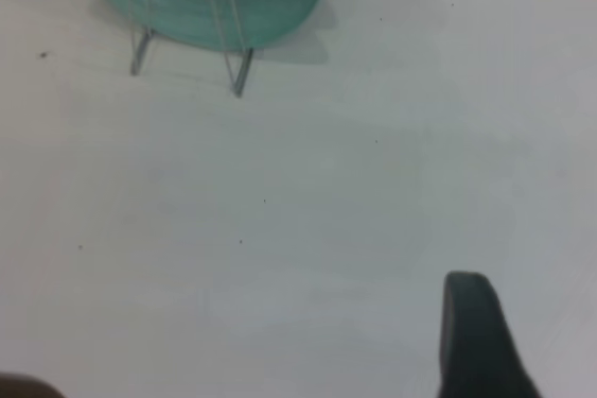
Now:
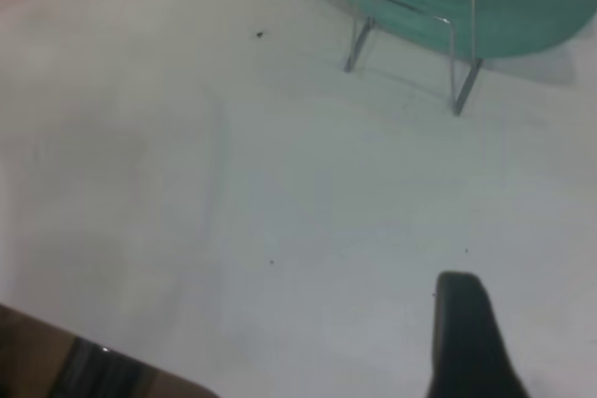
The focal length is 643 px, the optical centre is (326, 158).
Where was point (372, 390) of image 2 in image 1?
[198, 334]
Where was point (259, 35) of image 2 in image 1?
[43, 56]
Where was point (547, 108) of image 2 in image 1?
[311, 82]
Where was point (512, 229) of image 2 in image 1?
[299, 177]
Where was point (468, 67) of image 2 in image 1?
[240, 58]
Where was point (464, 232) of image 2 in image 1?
[260, 187]
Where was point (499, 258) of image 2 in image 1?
[293, 201]
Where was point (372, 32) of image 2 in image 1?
[153, 42]
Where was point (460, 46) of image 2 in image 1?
[231, 41]
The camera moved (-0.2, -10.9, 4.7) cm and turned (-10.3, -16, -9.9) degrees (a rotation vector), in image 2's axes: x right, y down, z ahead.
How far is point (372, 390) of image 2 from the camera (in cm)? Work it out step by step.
In image 1: (198, 334)
Lens distortion: small
With the camera's turn undone = (198, 334) rotated by (10.3, 16, 9.9) degrees = (363, 204)
Shift in y = 204 - 390 = -186 px
Pixels from centre = 204 - 158 = 46 px
Depth = (focal length · move down - pixels from centre · move ahead) / shift = (643 · (-10.9) - 46 · 4.7) / (-186) = (-7008.7 - 216.2) / (-186) = -7224.9 / (-186) = 38.8 cm
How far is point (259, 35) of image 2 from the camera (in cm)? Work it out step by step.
In image 1: (43, 56)
Lens distortion: small
With the camera's turn undone = (43, 56) rotated by (10.3, 16, 9.9) degrees = (260, -87)
Shift in y = -87 - 35 = -122 px
Pixels from centre = -87 - 158 = -245 px
Depth = (focal length · move down - pixels from centre · move ahead) / shift = (643 · (-10.9) - (-245) · 4.7) / (-122) = (-7008.7 - (-1151.5)) / (-122) = -5857.2 / (-122) = 48.0 cm
